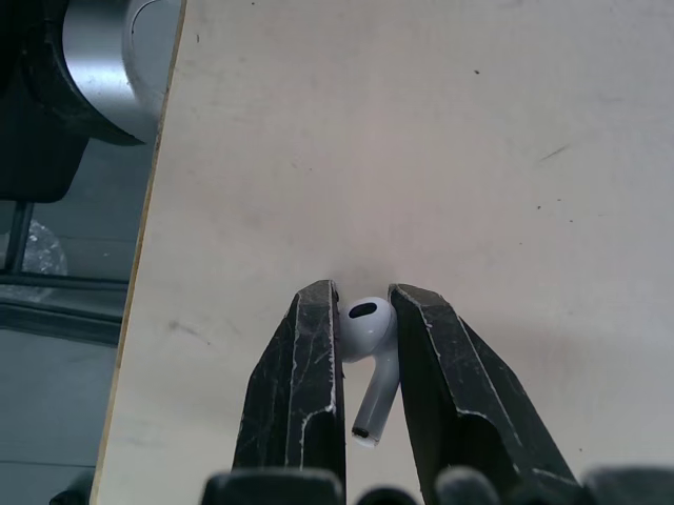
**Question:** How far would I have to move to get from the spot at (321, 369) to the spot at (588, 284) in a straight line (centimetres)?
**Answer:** 7.8

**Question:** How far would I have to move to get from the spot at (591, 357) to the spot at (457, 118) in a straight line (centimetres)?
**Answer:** 7.0

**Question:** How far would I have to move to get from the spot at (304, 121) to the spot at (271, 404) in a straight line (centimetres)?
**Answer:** 6.9

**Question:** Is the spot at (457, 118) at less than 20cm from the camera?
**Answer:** yes

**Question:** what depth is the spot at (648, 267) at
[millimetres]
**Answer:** 103

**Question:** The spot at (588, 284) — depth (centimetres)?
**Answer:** 10.4

